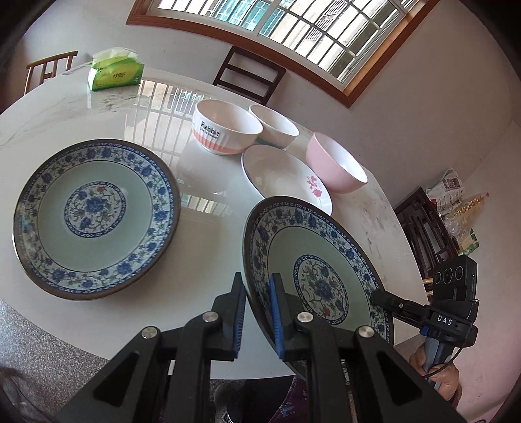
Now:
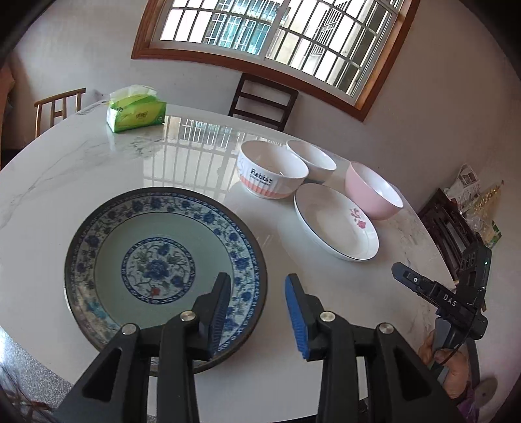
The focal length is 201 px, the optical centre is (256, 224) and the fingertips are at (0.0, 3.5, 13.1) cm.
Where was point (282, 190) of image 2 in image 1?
[230, 145]
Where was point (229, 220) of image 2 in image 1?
[163, 175]
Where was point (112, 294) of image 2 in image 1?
[51, 225]
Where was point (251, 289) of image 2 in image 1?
[158, 240]
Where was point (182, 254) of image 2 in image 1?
[118, 199]
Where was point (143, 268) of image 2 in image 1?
[83, 206]
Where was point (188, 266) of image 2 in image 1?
[120, 209]
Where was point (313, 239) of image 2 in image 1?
[253, 195]
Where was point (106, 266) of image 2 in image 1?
[52, 200]
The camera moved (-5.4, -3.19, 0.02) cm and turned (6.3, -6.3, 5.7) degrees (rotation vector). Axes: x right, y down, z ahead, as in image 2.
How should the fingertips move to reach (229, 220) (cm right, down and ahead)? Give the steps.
Match in image 1: (163, 175)
Lens distortion: too large to triangulate
Depth ≈ 21.1 cm
Right of the camera = (x - centre x) * depth / focal length = (229 - 256) * 21.1 / 201 = -2.8 cm
Down from the camera = (y - centre y) * depth / focal length = (220 - 224) * 21.1 / 201 = -0.4 cm
Offset = (right, down, depth) - fingertips = (-2.8, -0.4, 21.1) - (0.0, 3.5, 13.1) = (-2.8, -3.9, 8.0) cm
Between the fingers? no
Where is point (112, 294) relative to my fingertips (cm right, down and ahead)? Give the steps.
Match in image 1: (51, 225)
Lens distortion: too large to triangulate
Depth ≈ 13.4 cm
Right of the camera ≈ -12.6 cm
Down from the camera ≈ 6.1 cm
Offset = (right, down, depth) - fingertips = (-12.6, 6.1, 13.4) - (0.0, 3.5, 13.1) = (-12.6, 2.6, 0.3) cm
Between the fingers? no
